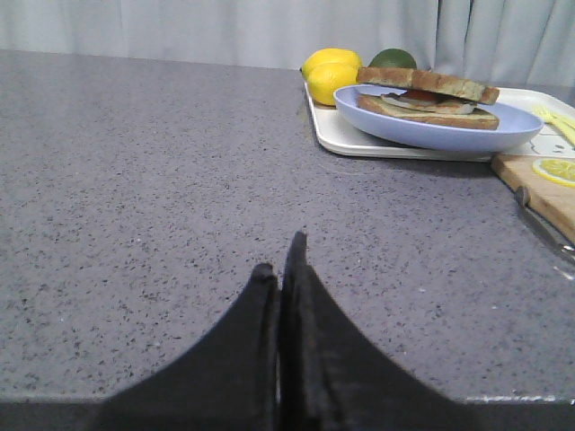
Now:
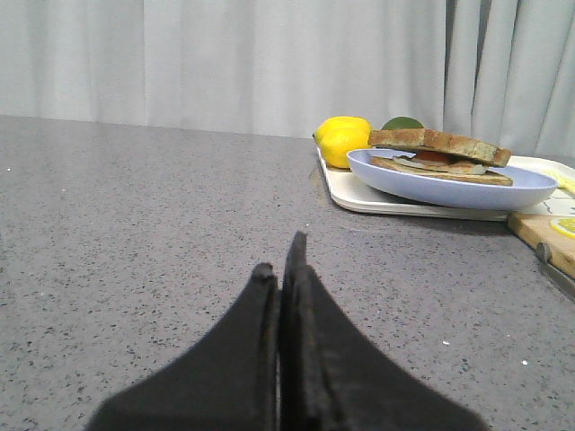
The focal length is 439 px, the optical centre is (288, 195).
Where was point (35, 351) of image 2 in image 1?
[31, 308]
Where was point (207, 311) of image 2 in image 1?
[195, 264]
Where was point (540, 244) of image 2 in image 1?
[520, 188]
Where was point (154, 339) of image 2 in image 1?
[145, 294]
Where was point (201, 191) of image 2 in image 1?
[186, 134]
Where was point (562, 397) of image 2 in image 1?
[526, 340]
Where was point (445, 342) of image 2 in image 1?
[421, 289]
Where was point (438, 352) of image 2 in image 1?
[414, 299]
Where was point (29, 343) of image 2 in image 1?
[24, 300]
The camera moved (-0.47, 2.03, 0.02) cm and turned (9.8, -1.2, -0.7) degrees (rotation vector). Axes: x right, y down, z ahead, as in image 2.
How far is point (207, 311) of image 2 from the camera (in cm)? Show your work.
Same point in image 1: (195, 264)
Lens distortion: small
Without the rotation = (195, 264) rotated by (-9.8, 1.2, 0.7) degrees = (199, 342)
Parallax in y = 342 - 311 = 31 px
Pixels from centre = 342 - 195 = 147 px
Depth = (focal length * move down - pixels from centre * move ahead) / parallax = (439 * 2.03 - 147 * 0.02) / 31 = (891.17 - 2.94) / 31 = 888.23 / 31 = 28.7 cm
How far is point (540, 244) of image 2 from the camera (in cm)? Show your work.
Same point in image 1: (520, 188)
Lens distortion: small
Without the rotation = (520, 188) rotated by (-9.8, 1.2, 0.7) degrees = (535, 267)
Parallax in y = 267 - 244 = 23 px
Pixels from centre = 267 - 195 = 72 px
Depth = (focal length * move down - pixels from centre * move ahead) / parallax = (439 * 2.03 - 72 * 0.02) / 23 = (891.17 - 1.44) / 23 = 889.73 / 23 = 38.7 cm
